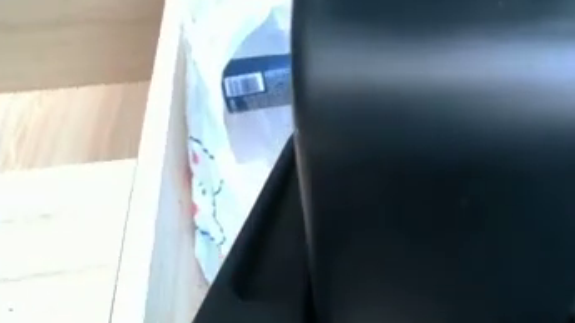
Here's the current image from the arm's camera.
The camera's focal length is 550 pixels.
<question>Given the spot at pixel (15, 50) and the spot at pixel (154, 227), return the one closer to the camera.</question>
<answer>The spot at pixel (154, 227).</answer>
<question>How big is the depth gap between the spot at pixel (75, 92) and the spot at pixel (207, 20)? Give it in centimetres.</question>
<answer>83.8 centimeters.</answer>
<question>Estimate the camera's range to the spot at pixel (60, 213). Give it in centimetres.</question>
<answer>38.8 centimeters.</answer>
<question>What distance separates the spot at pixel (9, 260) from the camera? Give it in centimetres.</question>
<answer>36.7 centimeters.</answer>
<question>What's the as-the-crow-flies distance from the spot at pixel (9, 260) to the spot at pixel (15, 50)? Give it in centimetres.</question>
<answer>101.6 centimeters.</answer>
